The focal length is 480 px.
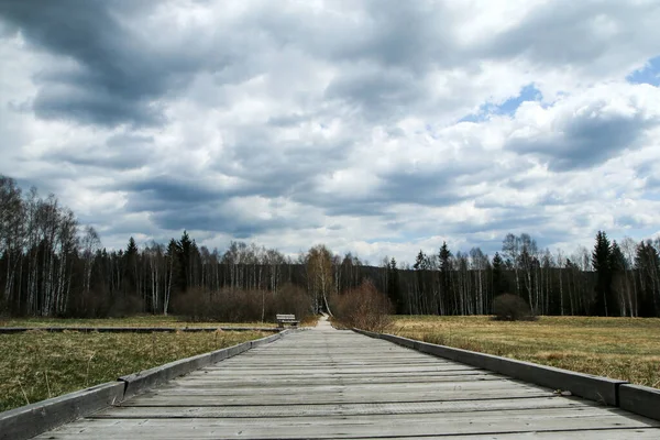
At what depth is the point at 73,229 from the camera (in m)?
51.3

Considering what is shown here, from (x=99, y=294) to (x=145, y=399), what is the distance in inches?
2045

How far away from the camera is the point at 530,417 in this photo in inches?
138

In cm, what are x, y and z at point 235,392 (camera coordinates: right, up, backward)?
(-96, -175, -487)

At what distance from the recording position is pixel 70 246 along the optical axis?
52.1m

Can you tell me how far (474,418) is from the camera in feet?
11.5

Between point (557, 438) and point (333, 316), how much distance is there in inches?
1844

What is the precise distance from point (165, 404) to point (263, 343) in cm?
984

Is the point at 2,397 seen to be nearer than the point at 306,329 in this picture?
Yes

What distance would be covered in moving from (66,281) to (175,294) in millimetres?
20258

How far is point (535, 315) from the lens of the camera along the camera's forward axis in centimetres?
5700

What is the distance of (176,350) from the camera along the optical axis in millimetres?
11875

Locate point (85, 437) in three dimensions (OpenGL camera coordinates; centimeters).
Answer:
(-154, -137, -301)

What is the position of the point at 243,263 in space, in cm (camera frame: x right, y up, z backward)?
(-1409, -709, -7806)

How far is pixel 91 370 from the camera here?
8.11 meters

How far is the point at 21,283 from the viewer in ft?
173

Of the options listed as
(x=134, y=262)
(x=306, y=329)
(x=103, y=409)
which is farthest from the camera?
(x=134, y=262)

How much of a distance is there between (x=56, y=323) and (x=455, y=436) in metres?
35.3

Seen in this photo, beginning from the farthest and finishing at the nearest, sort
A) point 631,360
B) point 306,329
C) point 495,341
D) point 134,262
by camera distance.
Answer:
point 134,262
point 306,329
point 495,341
point 631,360

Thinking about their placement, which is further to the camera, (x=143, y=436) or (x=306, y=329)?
(x=306, y=329)

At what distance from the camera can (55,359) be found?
32.6 feet

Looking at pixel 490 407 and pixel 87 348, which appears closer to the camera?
pixel 490 407

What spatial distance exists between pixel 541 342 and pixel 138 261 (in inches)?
2773
